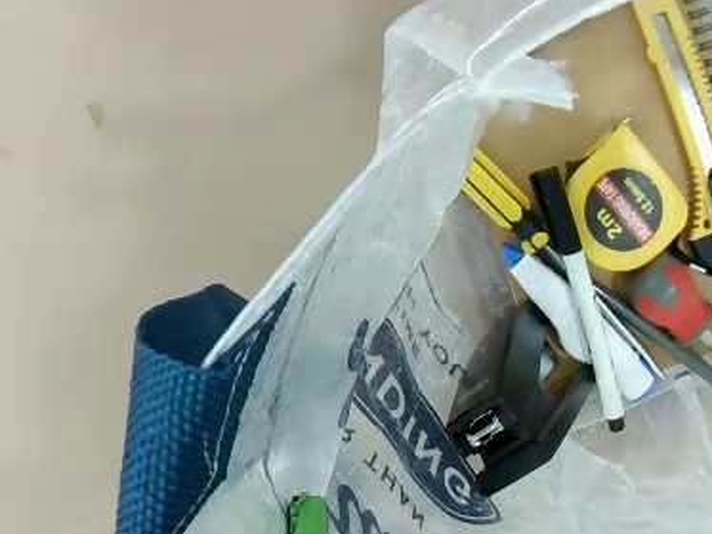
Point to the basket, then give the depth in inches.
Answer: I can't tell, because I don't see any basket.
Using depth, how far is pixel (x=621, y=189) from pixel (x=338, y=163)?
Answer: Straight line: 5.3 inches.
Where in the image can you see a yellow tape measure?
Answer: (x=621, y=205)
